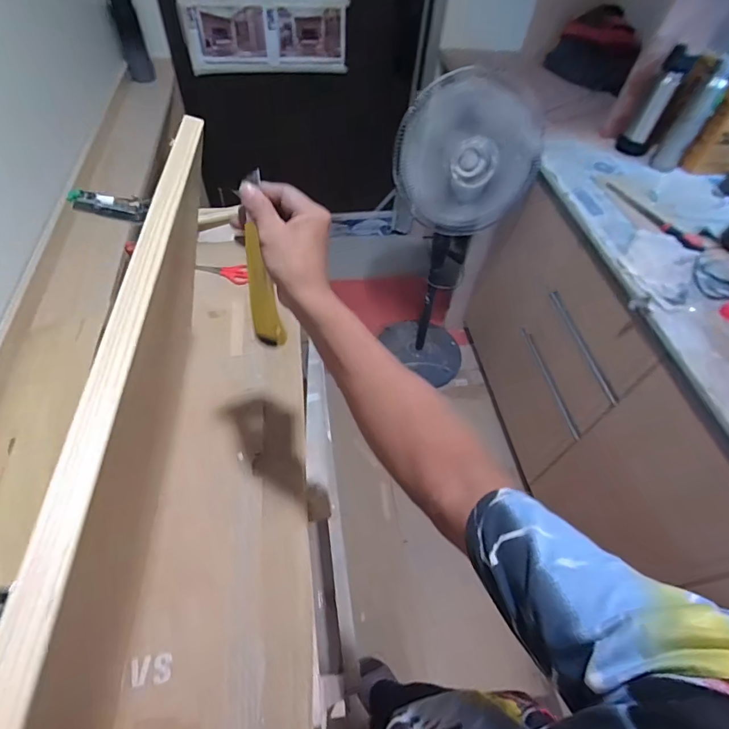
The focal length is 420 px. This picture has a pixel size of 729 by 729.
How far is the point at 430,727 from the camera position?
18.67 inches

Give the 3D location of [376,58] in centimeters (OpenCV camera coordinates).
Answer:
(4.7, -117.9, 163.3)

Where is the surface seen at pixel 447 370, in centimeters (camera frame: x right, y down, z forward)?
(37.7, 2.7, 193.3)

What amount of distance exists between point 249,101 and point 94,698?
1.86 meters

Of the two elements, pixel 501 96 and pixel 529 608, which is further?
pixel 501 96

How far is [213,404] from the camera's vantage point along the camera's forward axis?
667mm

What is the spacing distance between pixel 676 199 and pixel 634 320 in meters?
0.50

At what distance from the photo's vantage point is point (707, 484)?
0.79m

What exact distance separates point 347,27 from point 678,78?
1102 millimetres

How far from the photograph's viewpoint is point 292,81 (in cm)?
163.9

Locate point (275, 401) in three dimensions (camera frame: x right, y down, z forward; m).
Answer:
(-0.143, 0.059, 0.683)

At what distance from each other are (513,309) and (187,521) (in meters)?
1.26

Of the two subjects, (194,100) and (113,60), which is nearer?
(113,60)

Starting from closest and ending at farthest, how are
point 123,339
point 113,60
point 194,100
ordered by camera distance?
point 123,339 < point 113,60 < point 194,100

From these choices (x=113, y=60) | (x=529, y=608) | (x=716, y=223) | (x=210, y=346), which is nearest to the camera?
(x=529, y=608)

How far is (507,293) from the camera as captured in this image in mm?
1524

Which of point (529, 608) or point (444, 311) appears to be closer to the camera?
point (529, 608)

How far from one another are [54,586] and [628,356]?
1.10m

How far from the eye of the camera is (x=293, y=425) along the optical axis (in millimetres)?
661

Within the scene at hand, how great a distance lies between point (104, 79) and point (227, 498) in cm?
143.0

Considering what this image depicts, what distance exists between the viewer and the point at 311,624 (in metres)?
0.53

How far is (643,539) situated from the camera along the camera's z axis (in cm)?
93.5

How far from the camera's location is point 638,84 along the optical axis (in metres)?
1.19
